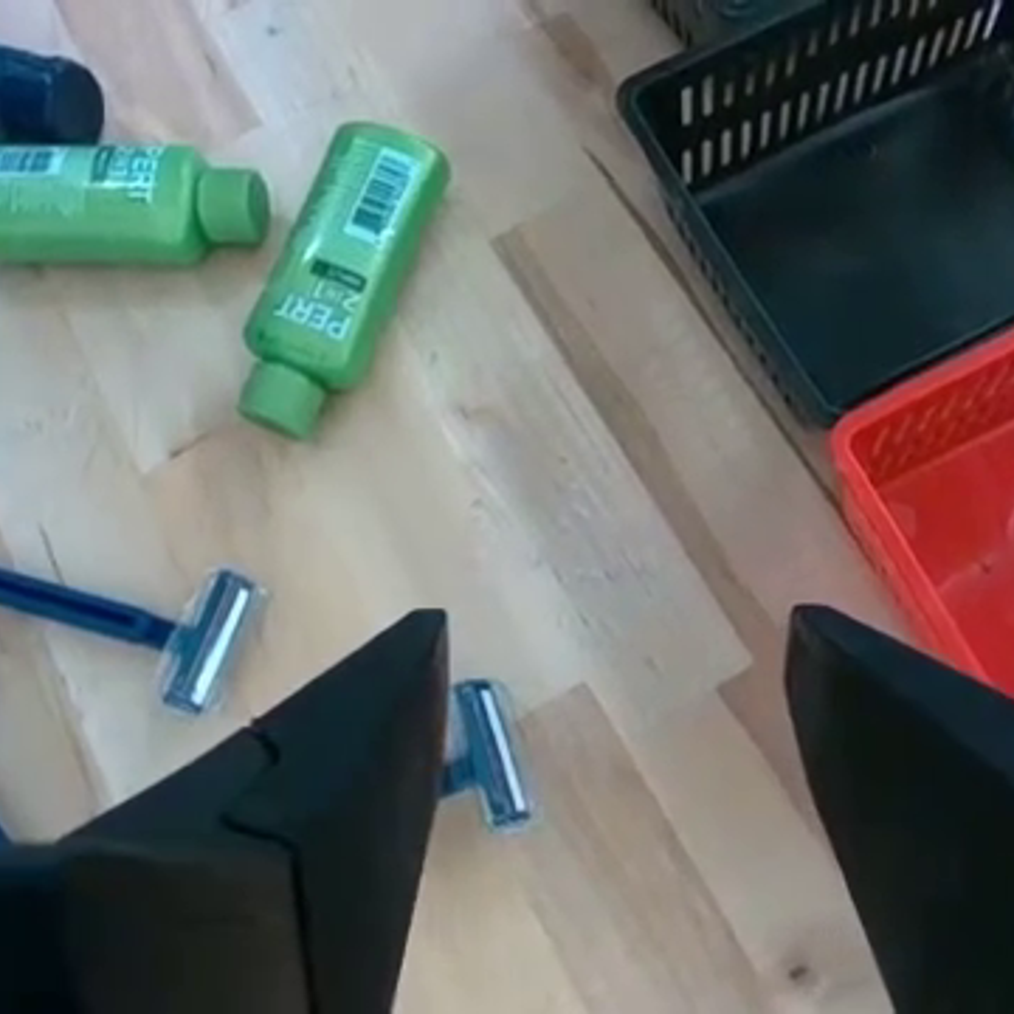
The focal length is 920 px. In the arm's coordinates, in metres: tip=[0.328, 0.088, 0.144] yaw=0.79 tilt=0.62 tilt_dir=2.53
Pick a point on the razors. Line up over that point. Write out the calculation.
Razors: at (77, 606)
Going straight down, the gripper lands at: (654, 707)
Gap right in the picture ≈ -0.167 m
Gap up in the picture ≈ 0.028 m
Picture right, in the arm's axes = (cos(yaw), sin(yaw)) = (cos(0.79), sin(0.79)) = (0.704, 0.710)
Picture up, in the arm's axes = (-sin(yaw), cos(yaw)) = (-0.710, 0.704)
Move = gap right × picture right + gap up × picture up = -0.167 × (0.704, 0.710) + 0.028 × (-0.710, 0.704) = (-0.137, -0.099) m
Goal = tip + move = (0.328, 0.088) + (-0.137, -0.099) = (0.191, -0.011) m
Distance to move = √((-0.137)² + (-0.099)²) = 0.169 m
Lined up already (within 0.02 m)? 0.169 ≥ 0.02, so no
